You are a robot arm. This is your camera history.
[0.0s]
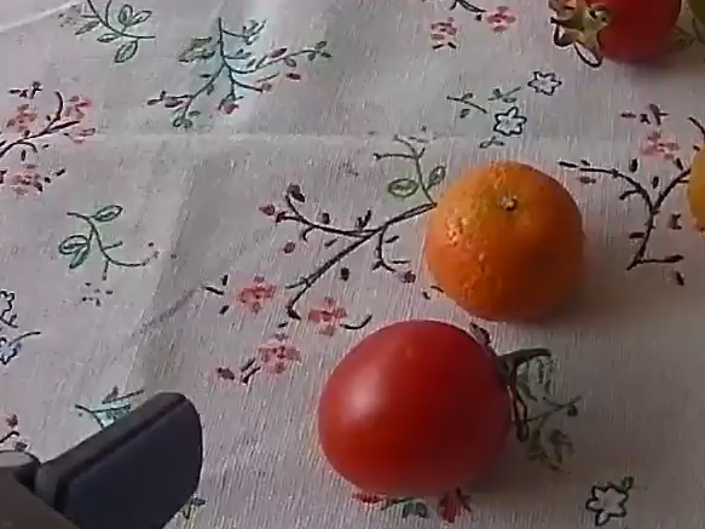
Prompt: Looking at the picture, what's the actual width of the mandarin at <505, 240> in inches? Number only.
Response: 1.4

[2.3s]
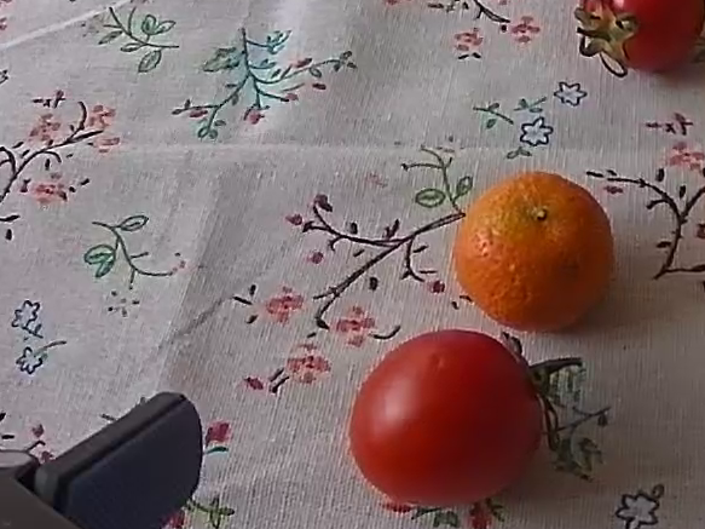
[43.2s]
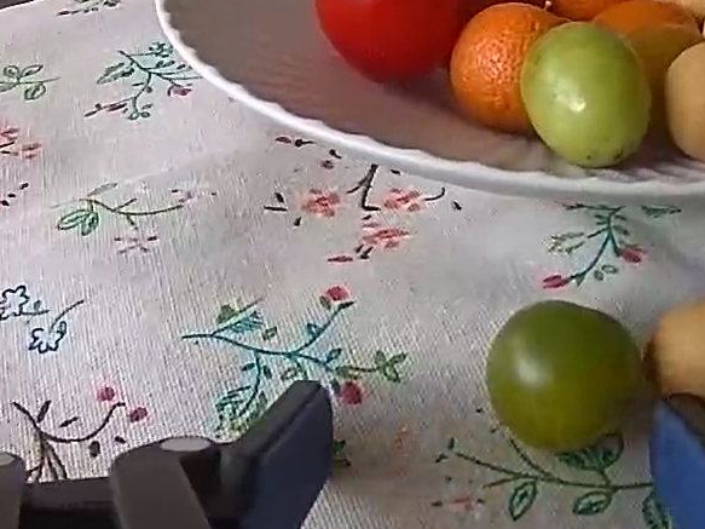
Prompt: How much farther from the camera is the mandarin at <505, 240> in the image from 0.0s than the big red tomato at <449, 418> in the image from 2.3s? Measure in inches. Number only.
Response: 1.2

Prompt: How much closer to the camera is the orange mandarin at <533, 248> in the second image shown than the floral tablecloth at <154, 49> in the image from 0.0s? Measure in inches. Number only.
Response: 3.1

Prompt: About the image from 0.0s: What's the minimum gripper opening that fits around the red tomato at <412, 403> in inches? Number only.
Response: 1.5

